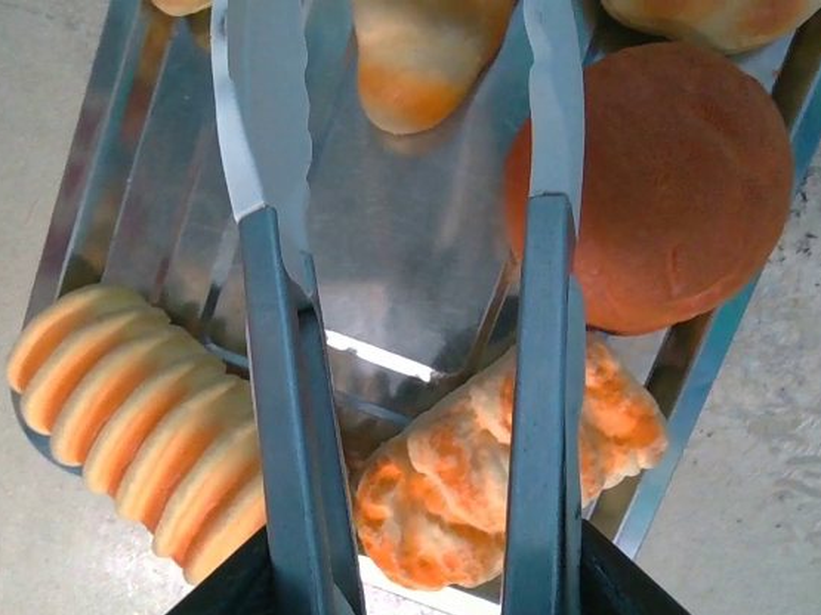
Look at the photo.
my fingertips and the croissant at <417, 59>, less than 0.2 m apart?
yes
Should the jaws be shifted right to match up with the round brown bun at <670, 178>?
yes
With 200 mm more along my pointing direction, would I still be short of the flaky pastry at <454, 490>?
no
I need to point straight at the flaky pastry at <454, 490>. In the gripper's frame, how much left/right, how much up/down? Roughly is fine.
1 cm to the right, then 6 cm down
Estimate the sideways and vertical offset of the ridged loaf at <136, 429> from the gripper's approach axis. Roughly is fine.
9 cm to the left, then 4 cm down
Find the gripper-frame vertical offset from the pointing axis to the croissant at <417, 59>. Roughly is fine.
7 cm up
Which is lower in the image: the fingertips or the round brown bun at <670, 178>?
the fingertips
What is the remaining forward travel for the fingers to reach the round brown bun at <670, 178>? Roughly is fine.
approximately 11 cm
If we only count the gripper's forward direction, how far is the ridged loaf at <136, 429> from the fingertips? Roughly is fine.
approximately 8 cm
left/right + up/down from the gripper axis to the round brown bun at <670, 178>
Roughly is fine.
7 cm to the right, then 4 cm up
